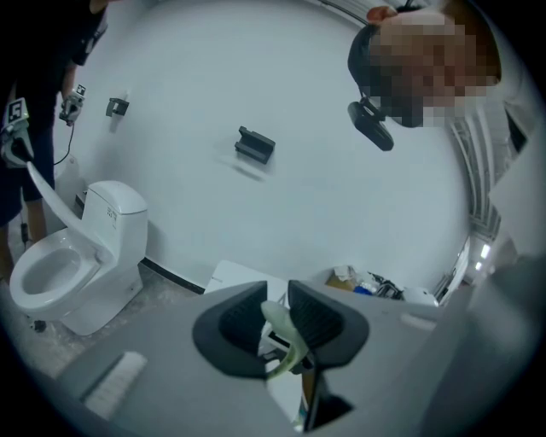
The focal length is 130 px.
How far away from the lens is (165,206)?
64.9cm

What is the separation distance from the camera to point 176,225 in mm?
688

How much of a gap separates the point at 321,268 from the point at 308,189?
538mm

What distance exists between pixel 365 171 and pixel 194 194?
997 millimetres

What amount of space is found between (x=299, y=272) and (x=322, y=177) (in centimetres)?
61.6

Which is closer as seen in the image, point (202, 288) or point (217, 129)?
point (217, 129)

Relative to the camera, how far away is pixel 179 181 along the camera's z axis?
0.618 meters

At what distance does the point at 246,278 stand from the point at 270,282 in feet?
0.417

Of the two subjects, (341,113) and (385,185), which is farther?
(385,185)

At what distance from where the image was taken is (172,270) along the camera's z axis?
778 millimetres

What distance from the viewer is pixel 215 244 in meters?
0.731

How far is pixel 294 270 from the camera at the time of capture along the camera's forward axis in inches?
31.67

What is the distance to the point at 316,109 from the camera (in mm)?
544

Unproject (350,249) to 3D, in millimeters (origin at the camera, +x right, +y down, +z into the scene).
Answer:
(506, 216, 781)

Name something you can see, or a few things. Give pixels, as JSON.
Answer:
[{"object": "handle", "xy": [282, 329]}]

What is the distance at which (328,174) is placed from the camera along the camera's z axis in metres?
0.645

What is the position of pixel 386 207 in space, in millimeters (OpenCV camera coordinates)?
(759, -67, 710)

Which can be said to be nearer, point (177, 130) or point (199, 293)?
point (177, 130)
